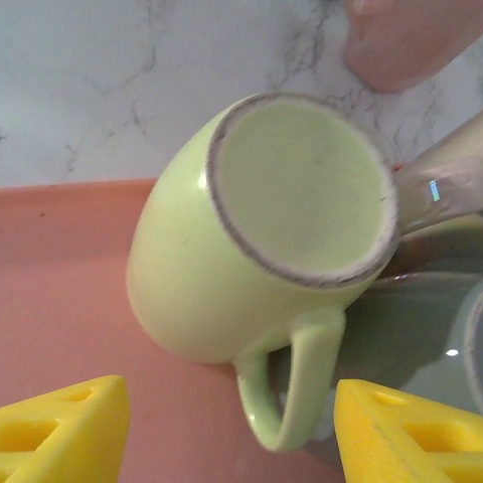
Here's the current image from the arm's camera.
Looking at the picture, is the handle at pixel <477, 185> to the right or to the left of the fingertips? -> Right.
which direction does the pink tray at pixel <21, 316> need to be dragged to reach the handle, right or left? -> Right.
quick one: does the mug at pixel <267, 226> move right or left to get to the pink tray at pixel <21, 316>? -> Left.
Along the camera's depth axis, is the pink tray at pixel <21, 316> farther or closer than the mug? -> Farther.
